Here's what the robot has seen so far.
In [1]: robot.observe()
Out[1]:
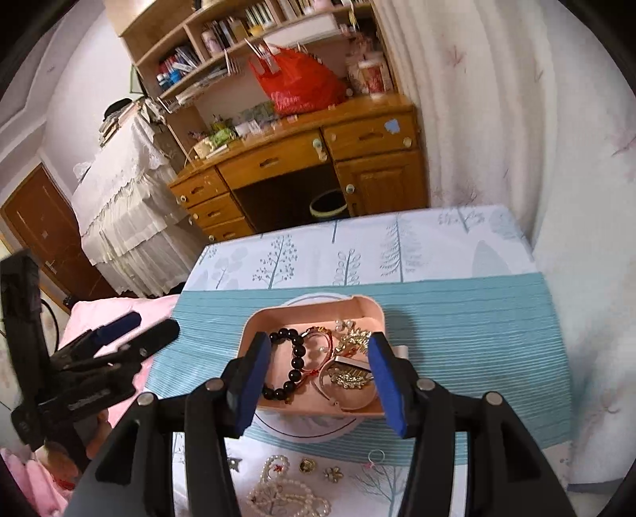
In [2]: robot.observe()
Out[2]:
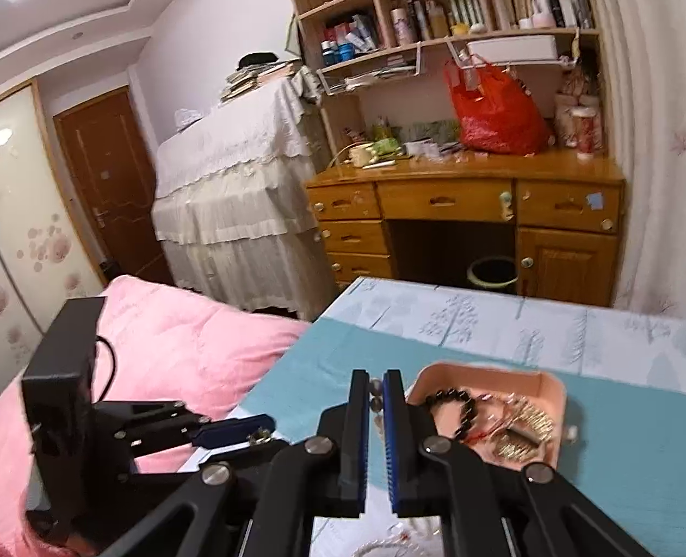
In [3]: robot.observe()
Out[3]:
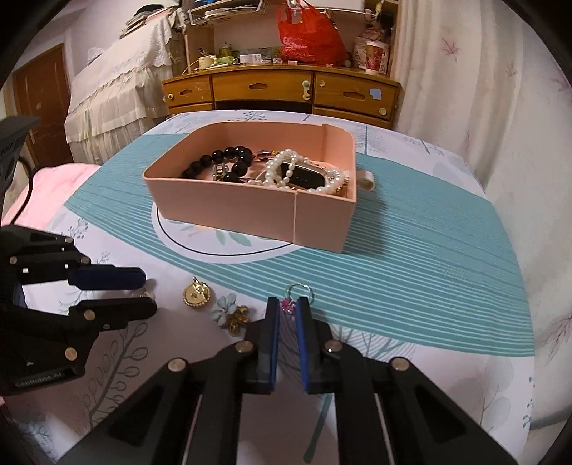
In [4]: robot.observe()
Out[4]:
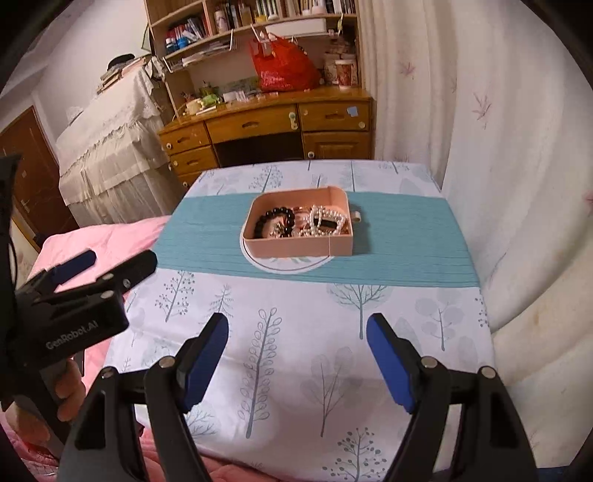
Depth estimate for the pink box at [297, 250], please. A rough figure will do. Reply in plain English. Close to 0.36 m.
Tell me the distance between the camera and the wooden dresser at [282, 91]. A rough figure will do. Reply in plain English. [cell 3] Roughly 0.77 m.
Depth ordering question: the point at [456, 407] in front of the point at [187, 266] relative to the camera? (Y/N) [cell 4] Y
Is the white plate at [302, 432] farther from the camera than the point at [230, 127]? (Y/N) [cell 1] N
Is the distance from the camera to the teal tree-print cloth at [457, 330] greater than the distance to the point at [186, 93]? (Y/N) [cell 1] N
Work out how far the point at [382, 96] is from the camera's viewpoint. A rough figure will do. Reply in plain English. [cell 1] The camera is 0.78 m from the point at [382, 96].
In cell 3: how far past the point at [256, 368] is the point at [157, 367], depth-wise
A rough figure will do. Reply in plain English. Just about 0.03 m.
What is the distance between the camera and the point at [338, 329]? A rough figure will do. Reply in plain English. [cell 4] 0.29 m from the camera.
